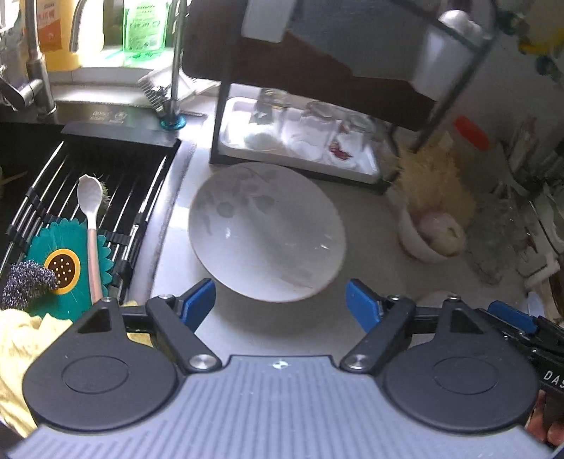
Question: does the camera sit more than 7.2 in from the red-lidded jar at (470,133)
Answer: Yes

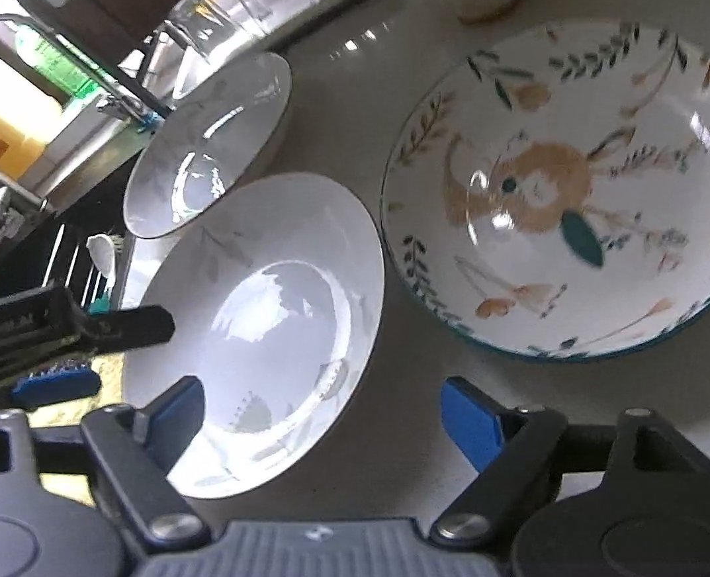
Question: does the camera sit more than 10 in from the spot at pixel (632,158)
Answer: No

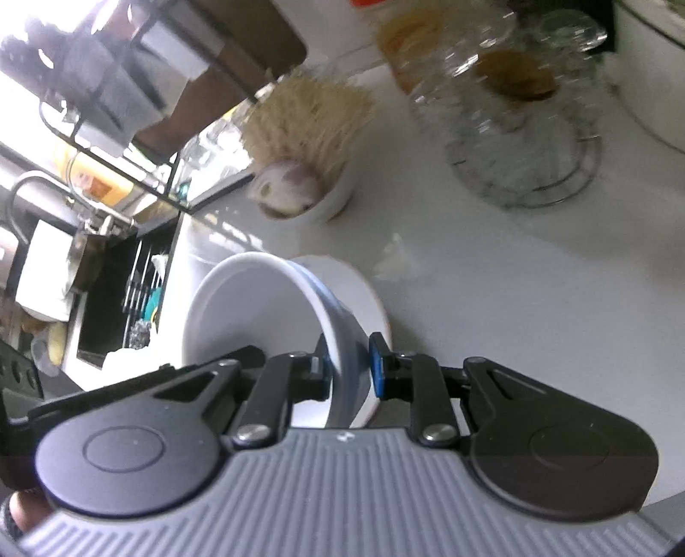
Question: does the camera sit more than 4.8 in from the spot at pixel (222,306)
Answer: Yes

